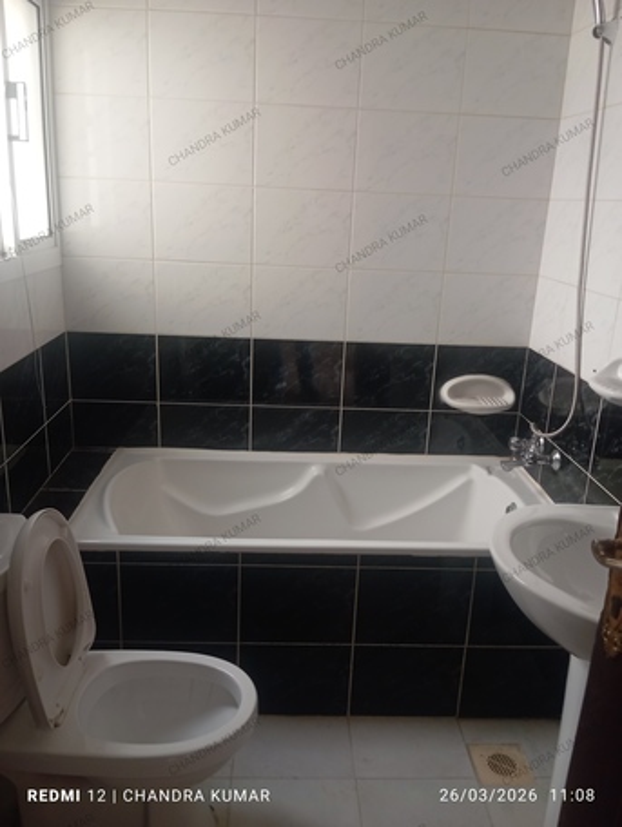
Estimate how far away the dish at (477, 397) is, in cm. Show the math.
Endpoints: (439, 395), (515, 395)
Actual size ~ 27.0 cm
Size in pixels = 515 - 439 = 76 px
Focal length ~ 670 px
Depth = focal length * actual size / size in pixels = 670 * 27.0 / 76 = 238.0 cm
